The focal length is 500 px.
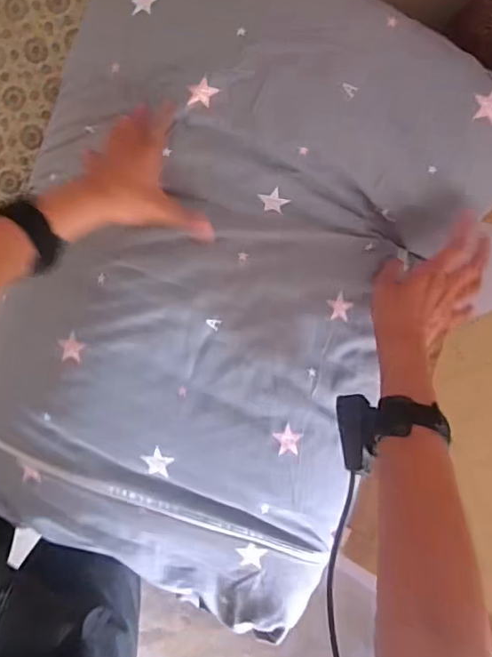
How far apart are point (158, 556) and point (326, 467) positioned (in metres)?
0.20

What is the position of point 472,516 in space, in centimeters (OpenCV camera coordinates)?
(31.5, 25.7, 77.9)

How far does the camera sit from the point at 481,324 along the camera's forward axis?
0.75 metres

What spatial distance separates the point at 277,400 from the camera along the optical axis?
0.54 meters

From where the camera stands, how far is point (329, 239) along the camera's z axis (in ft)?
1.69

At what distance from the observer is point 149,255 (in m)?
0.48

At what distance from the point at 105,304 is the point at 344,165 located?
0.927 feet

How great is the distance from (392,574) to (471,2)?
0.56 meters

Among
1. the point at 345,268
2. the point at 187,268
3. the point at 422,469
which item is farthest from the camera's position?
the point at 345,268

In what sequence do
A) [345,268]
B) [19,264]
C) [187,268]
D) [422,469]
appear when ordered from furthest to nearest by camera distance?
1. [345,268]
2. [187,268]
3. [422,469]
4. [19,264]

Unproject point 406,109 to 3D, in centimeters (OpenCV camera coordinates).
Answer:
(15.7, -21.6, 47.7)

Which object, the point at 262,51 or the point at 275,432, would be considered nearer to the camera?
the point at 262,51

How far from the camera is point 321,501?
588 mm

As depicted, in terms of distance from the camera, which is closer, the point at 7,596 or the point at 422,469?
the point at 422,469

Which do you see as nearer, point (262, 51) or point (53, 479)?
point (262, 51)

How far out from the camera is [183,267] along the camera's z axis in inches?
19.17

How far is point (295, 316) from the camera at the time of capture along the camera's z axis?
52.7 cm

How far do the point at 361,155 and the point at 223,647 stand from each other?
1382 mm

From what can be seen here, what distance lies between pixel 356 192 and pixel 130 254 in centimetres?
24.4

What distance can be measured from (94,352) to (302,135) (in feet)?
1.00

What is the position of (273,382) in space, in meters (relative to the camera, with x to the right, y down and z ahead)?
(0.026, 0.053, 0.537)

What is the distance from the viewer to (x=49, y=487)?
0.53m

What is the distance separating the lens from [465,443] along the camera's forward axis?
0.78m
